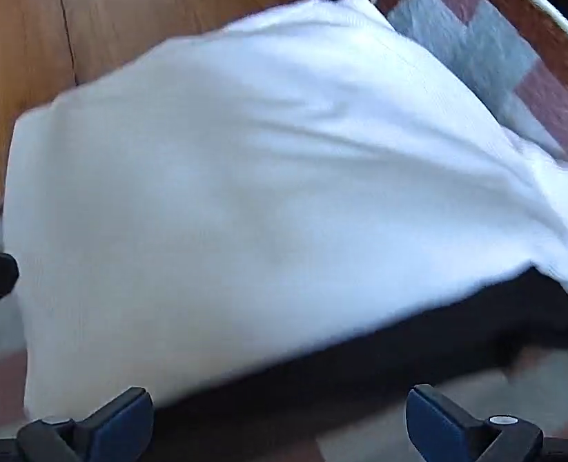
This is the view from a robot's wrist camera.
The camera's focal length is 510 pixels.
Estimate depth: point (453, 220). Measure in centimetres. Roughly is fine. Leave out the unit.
24
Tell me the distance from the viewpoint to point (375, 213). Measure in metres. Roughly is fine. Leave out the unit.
0.23
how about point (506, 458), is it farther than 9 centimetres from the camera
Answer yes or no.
No.
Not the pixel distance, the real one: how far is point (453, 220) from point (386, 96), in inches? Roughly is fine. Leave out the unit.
4
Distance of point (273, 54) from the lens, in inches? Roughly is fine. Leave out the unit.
11
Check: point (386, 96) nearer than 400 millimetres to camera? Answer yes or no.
Yes.
